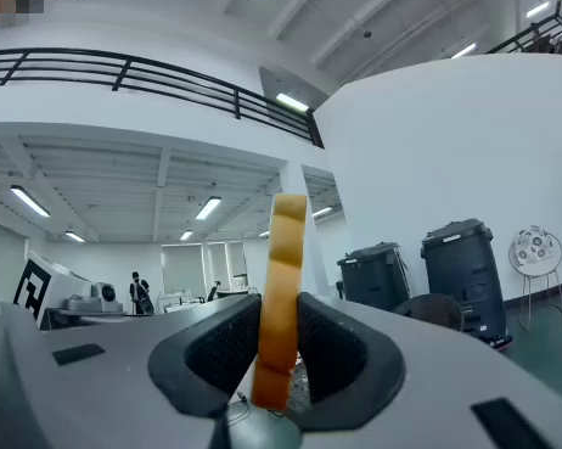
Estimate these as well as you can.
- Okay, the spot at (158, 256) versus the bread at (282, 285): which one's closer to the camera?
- The bread at (282, 285), it seems.
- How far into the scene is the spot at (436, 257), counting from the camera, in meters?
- 1.220m or so.
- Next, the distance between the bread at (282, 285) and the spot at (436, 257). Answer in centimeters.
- About 167.5cm.
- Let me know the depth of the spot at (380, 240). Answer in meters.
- Its depth is about 2.303m.
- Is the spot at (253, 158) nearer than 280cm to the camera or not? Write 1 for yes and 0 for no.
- 1
